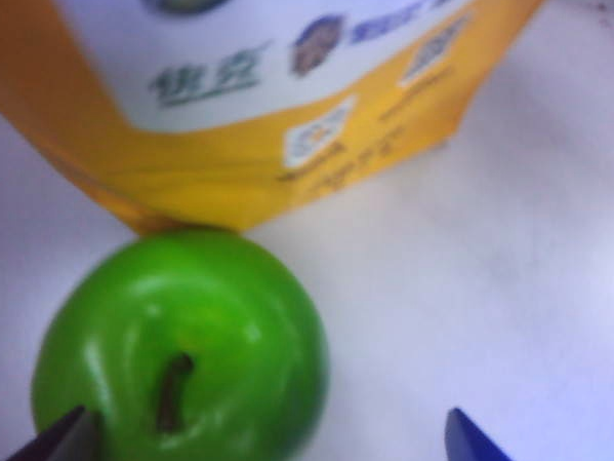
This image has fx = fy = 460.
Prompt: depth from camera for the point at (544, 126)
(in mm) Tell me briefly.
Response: The point at (544, 126) sits 236 mm from the camera.

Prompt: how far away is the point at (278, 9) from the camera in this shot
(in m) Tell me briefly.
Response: The z-distance from the camera to the point at (278, 9) is 0.066 m.

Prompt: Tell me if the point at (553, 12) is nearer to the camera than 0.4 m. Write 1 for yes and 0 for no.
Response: 1

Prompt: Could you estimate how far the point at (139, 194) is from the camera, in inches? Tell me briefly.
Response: From the viewpoint of this photo, the point at (139, 194) is 4.5 in away.

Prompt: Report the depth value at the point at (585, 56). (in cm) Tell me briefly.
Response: The point at (585, 56) sits 25.5 cm from the camera.

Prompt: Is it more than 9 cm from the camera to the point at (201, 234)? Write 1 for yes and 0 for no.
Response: 1

